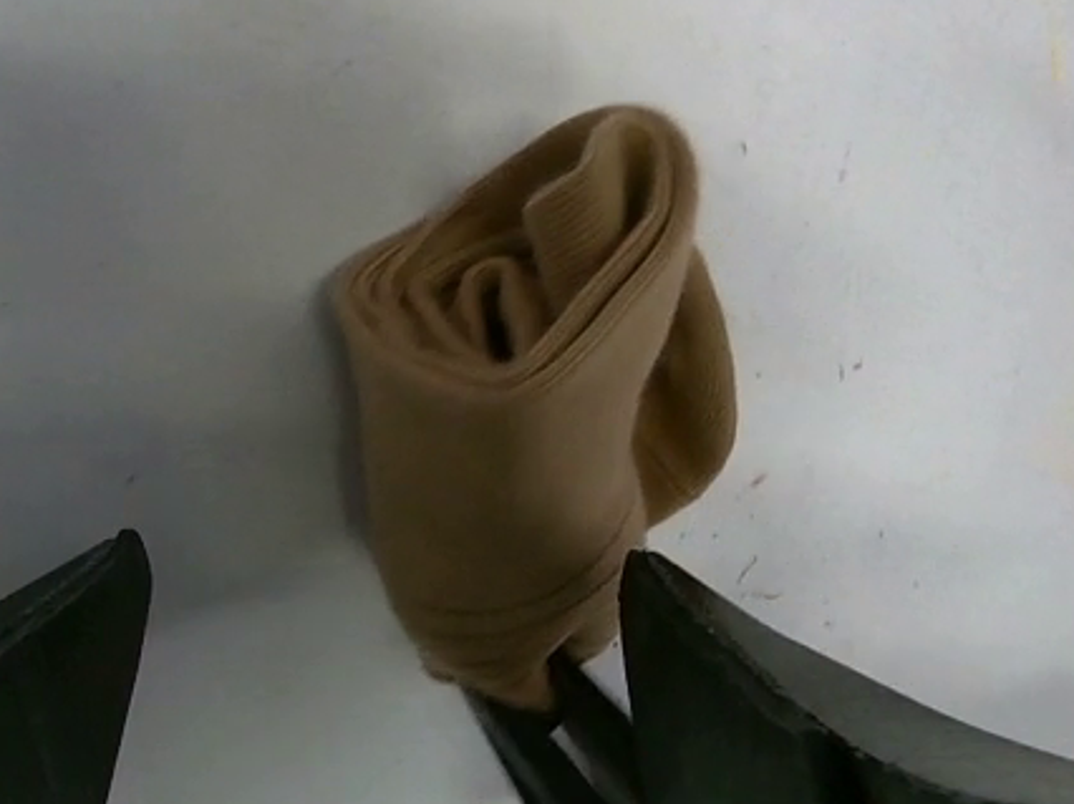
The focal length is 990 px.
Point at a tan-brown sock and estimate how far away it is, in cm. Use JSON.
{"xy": [540, 379], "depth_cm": 13.6}
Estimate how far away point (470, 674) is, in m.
0.17
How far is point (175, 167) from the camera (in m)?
0.14
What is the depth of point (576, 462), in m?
0.15
